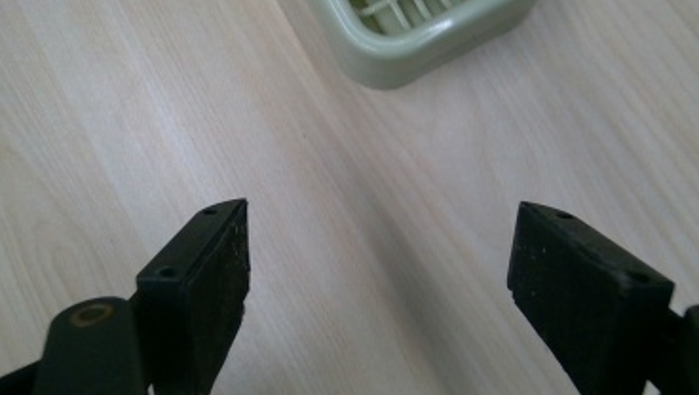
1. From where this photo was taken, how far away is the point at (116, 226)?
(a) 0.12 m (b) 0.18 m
b
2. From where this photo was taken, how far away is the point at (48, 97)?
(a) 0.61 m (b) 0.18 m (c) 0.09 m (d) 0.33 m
b
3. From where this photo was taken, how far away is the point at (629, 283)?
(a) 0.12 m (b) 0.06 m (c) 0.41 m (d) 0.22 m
b
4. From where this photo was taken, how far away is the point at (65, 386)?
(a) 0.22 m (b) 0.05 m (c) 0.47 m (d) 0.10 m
b
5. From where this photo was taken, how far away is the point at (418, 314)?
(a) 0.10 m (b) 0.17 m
b
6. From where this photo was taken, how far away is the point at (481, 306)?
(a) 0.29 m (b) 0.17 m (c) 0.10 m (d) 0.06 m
b
